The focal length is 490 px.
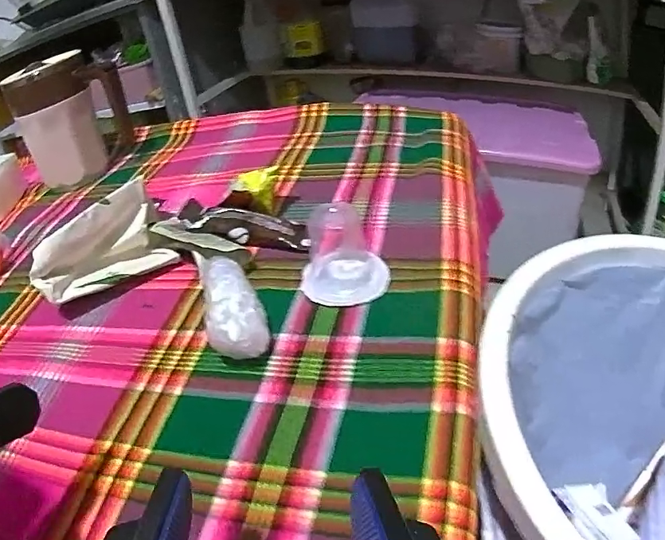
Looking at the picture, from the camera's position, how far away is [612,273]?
26.5 centimetres

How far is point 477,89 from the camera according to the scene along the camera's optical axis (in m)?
1.12

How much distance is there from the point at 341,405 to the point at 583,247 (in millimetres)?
173

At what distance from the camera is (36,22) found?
1.01 m

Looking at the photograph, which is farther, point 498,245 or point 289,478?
point 498,245

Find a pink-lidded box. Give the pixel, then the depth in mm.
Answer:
(526,177), 854 mm

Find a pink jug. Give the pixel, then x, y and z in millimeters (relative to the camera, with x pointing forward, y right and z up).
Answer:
(56, 125), at (408, -257, 152)

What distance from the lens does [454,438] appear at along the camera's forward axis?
0.18 meters

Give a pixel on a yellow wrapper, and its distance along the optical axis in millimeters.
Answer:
(260,185), 311 millimeters

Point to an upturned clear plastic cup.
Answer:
[343,260]

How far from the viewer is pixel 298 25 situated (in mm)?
1145

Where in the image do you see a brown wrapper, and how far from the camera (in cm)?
(248, 228), 30.2 cm

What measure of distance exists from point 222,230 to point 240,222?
0.041 ft

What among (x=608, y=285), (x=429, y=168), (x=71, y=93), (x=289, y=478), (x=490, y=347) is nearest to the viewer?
(x=289, y=478)

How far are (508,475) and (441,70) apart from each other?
3.588 feet

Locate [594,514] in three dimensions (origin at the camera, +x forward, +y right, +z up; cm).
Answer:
(20.7, 14.3, -11.8)

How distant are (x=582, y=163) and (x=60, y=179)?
2.681ft

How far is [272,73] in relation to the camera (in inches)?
48.39

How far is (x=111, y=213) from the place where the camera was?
27.9cm

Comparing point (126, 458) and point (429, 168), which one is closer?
point (126, 458)

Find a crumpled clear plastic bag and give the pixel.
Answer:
[236, 308]

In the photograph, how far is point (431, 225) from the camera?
11.84 inches

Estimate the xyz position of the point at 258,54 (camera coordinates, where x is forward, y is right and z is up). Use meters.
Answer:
(1.211, -0.177, 0.582)
